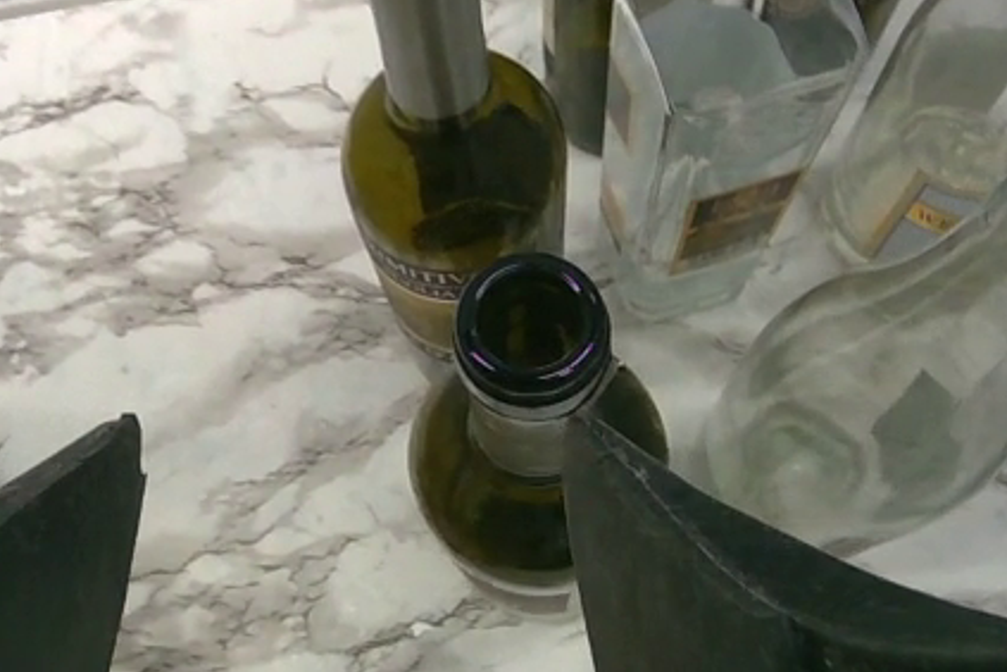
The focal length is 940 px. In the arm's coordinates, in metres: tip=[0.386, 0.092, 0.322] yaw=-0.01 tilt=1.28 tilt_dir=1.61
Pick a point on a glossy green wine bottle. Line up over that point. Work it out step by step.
Glossy green wine bottle: pixel (455, 153)
Where the gripper would land: (486, 627)
Error right in the picture ≈ 0.012 m (measured parallel to the ground, though from here the point appears left of the landing spot)
Error up in the picture ≈ 0.112 m
Picture right, in the arm's axes = (cos(yaw), sin(yaw)) = (cos(-0.01), sin(-0.01)) = (1.000, -0.010)
Picture up, in the arm's axes = (-sin(yaw), cos(yaw)) = (0.010, 1.000)
Move = error right × picture right + error up × picture up = 0.012 × (1.000, -0.010) + 0.112 × (0.010, 1.000) = (0.013, 0.112) m
Target = tip + move = (0.386, 0.092) + (0.013, 0.112) = (0.399, 0.204) m
Length of the move = √(0.013² + 0.112²) = 0.113 m
Lined up already (within 0.02 m)? 0.113 ≥ 0.02, so no
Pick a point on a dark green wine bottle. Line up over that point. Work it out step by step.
Dark green wine bottle: pixel (534, 361)
Where the gripper would land: (486, 627)
Error right in the picture ≈ 0.030 m
Error up in the picture ≈ 0.018 m
Picture right, in the arm's axes = (cos(yaw), sin(yaw)) = (cos(-0.01), sin(-0.01)) = (1.000, -0.010)
Picture up, in the arm's axes = (-sin(yaw), cos(yaw)) = (0.010, 1.000)
Move = error right × picture right + error up × picture up = 0.030 × (1.000, -0.010) + 0.018 × (0.010, 1.000) = (0.030, 0.018) m
Target = tip + move = (0.386, 0.092) + (0.030, 0.018) = (0.416, 0.110) m
Length of the move = √(0.030² + 0.018²) = 0.035 m
Lined up already (within 0.02 m)? 0.035 ≥ 0.02, so no
